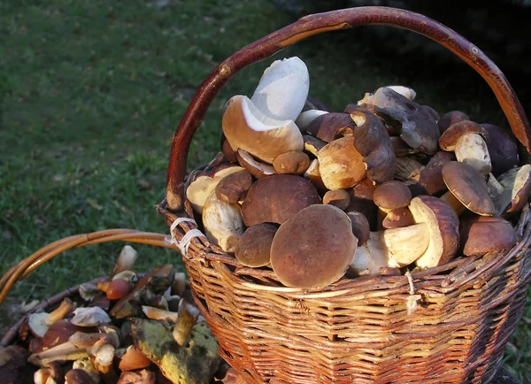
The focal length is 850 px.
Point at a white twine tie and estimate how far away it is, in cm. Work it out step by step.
Position in the image: (411, 295)
Opposite edges: (408, 271), (411, 313)
Apparent span = sqrt((411 - 408)^2 + (313 - 271)^2) = 42 px
Actual span: about 4.5 cm
Distance from the camera = focal length * actual span / apparent span = 850 * 4.5 / 42 = 91.1 cm
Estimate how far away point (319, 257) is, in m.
0.889
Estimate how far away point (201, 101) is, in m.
0.984
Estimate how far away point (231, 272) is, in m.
0.943
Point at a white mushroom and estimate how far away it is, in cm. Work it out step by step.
Position in the image: (282, 89)
Opposite edges: (229, 142), (299, 58)
Apparent span = sqrt((299 - 229)^2 + (142 - 58)^2) = 109 px
Actual span: about 13.6 cm
Distance from the camera = focal length * actual span / apparent span = 850 * 13.6 / 109 = 106.1 cm
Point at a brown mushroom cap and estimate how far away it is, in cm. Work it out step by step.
Position in the image: (313, 247)
Opposite edges: (278, 278), (348, 217)
Apparent span = sqrt((348 - 278)^2 + (278 - 217)^2) = 93 px
Actual span: about 9.8 cm
Distance from the camera = focal length * actual span / apparent span = 850 * 9.8 / 93 = 89.6 cm
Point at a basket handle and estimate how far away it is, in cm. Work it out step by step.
Position in the image: (331, 25)
Opposite edges: (190, 104), (477, 49)
Apparent span = sqrt((477 - 190)^2 + (104 - 49)^2) = 292 px
Actual span: about 33.1 cm
Distance from the camera = focal length * actual span / apparent span = 850 * 33.1 / 292 = 96.4 cm
